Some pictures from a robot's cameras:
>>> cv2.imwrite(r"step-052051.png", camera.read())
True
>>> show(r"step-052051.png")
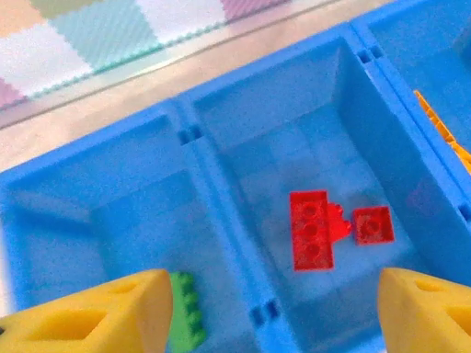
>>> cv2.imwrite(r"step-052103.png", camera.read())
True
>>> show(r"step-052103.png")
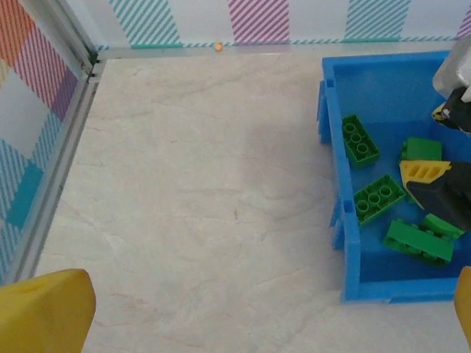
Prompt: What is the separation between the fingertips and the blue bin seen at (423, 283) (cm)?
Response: 27.8 cm

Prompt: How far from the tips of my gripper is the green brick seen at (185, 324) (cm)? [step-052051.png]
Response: 24.1 cm

